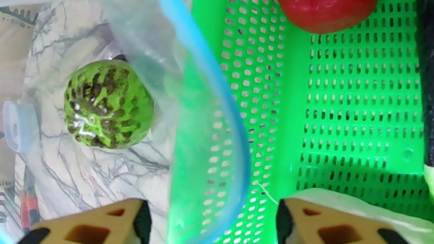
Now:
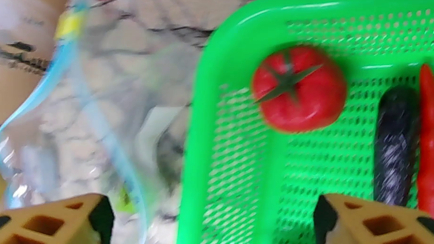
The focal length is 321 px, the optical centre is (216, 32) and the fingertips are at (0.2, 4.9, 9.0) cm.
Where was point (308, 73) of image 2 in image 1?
out of view
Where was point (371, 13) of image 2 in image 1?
out of view
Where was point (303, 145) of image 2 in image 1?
[329, 56]
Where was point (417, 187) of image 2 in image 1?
out of view
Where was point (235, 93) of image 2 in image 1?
out of view
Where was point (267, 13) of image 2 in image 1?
out of view
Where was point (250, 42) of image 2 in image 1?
out of view
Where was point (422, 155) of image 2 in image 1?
out of view
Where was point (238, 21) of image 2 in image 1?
out of view
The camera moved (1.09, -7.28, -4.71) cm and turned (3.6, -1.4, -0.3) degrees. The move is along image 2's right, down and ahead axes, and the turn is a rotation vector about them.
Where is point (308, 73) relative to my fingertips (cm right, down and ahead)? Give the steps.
Same point in image 1: out of view, so can't triangulate
Estimated depth ≈ 23.6 cm
Right of the camera ≈ 7.1 cm
Down from the camera ≈ 3.1 cm
Offset = (right, down, depth) - fingertips = (7.1, 3.1, 23.6) - (0.2, 4.9, 9.0) = (6.9, -1.8, 14.6) cm
Between the fingers? no
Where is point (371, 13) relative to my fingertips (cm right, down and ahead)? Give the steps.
Same point in image 1: out of view, so can't triangulate
Estimated depth ≈ 20.2 cm
Right of the camera ≈ 10.8 cm
Down from the camera ≈ -1.3 cm
Offset = (right, down, depth) - fingertips = (10.8, -1.3, 20.2) - (0.2, 4.9, 9.0) = (10.6, -6.2, 11.2) cm
Between the fingers? no
